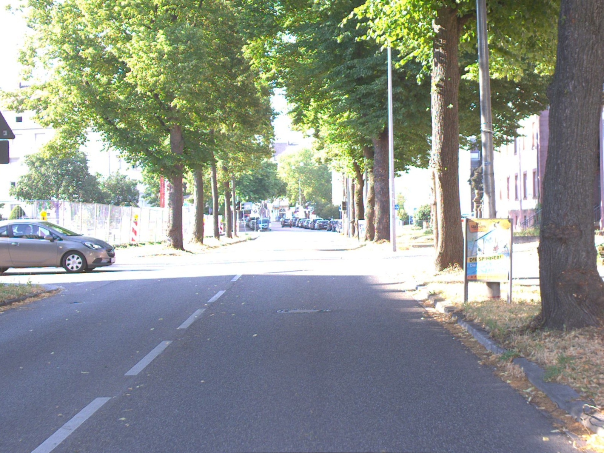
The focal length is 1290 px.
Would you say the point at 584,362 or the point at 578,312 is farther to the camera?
the point at 578,312

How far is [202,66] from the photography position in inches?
1833

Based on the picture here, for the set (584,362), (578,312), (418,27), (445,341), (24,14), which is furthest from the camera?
(24,14)

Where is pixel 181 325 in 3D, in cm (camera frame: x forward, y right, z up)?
(1683, -156, -128)

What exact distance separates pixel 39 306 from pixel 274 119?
57815 mm

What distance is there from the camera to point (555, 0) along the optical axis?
23.9m

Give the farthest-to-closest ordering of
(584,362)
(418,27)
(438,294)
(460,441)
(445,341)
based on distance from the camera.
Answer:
(418,27) → (438,294) → (445,341) → (584,362) → (460,441)

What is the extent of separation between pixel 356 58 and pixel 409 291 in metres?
27.2

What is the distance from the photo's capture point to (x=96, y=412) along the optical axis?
9826 millimetres

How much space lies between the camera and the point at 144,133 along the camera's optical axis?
2070 inches

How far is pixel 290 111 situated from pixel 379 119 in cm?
3156

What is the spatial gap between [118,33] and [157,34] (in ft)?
7.39

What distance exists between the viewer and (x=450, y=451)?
317 inches

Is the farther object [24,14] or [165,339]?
[24,14]

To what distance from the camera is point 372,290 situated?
76.1 feet

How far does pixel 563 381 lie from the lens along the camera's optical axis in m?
10.2

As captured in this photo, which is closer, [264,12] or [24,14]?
[264,12]

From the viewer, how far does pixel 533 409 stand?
9601 mm

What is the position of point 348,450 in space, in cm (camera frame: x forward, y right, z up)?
(814, 29, -140)

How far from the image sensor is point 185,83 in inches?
1825

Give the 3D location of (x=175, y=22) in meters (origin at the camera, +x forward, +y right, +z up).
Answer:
(48.31, -4.72, 7.54)

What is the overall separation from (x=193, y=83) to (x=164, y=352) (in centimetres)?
3293

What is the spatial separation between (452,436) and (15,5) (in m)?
46.4
